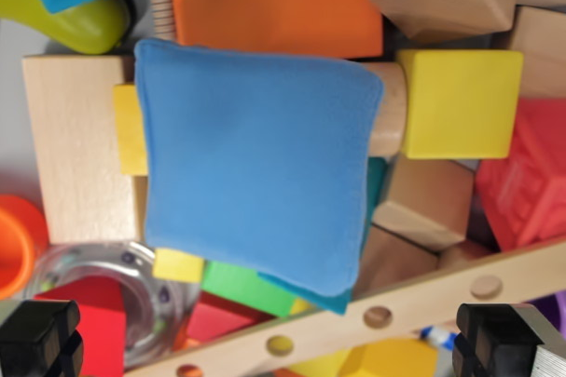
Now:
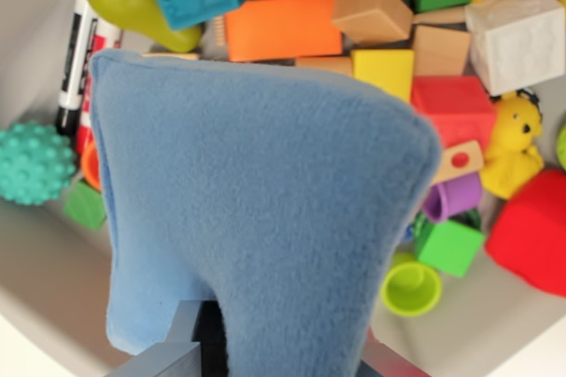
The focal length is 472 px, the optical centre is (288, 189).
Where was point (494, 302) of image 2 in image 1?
out of view
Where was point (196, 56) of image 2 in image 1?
[120, 60]
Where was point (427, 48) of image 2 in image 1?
[537, 49]
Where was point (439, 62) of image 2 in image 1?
[556, 73]
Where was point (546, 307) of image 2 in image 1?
out of view
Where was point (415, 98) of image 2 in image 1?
[520, 136]
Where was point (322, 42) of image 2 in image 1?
[347, 34]
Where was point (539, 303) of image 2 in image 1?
out of view
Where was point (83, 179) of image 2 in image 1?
out of view
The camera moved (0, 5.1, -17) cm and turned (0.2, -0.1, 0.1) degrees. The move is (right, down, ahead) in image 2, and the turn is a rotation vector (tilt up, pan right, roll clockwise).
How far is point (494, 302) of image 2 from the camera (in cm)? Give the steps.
Same point in image 1: out of view, so can't triangulate
Depth by eye ≈ 43.6 cm
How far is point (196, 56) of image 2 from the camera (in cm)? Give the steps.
Same point in image 1: (120, 60)
Lens distortion: small
Corrected for the turn = (120, 60) rotated by (-0.2, 0.1, -0.1) degrees = (121, 62)
Parallax in x = 121 - 196 = -75 px
Pixels from centre = 121 - 288 = -167 px
Depth = (focal length · move right - pixels from centre · move ahead) / parallax = (472 · 0 - (-167) · (-17)) / (-75) = (0 - 2839) / (-75) = -2839 / (-75) = 37.9 cm
